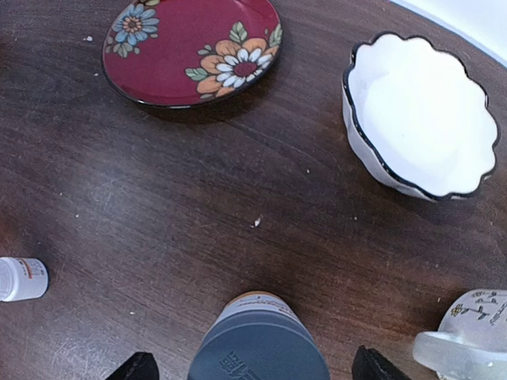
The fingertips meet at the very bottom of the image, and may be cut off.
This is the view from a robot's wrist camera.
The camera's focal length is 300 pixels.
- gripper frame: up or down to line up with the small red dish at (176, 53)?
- up
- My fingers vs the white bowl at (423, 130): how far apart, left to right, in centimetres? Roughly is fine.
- 14 centimetres to the right
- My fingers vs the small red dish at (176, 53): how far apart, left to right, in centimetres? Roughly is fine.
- 7 centimetres to the left
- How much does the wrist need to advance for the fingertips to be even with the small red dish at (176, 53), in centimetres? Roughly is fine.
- about 20 centimetres
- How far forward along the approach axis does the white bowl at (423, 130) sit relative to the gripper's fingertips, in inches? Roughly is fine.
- about 6 inches
